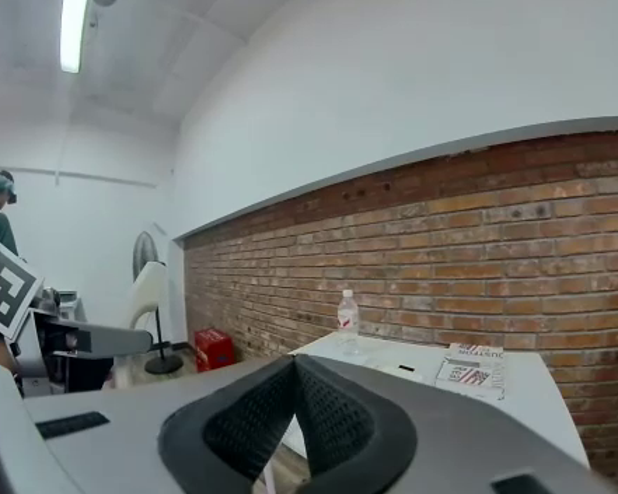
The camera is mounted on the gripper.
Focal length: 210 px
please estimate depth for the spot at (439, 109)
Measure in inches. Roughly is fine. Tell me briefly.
Its depth is about 23 inches.
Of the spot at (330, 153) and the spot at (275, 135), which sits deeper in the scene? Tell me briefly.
Looks like the spot at (275, 135).
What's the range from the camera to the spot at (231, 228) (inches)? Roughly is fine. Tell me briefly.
65 inches.
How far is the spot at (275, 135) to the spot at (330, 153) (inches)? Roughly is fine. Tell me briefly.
The distance is about 17 inches.
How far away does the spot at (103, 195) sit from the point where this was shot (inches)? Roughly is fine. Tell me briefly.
It's roughly 75 inches from the lens.
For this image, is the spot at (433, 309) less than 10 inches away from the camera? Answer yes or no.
no
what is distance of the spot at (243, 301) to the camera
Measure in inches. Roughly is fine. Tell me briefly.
Roughly 59 inches.
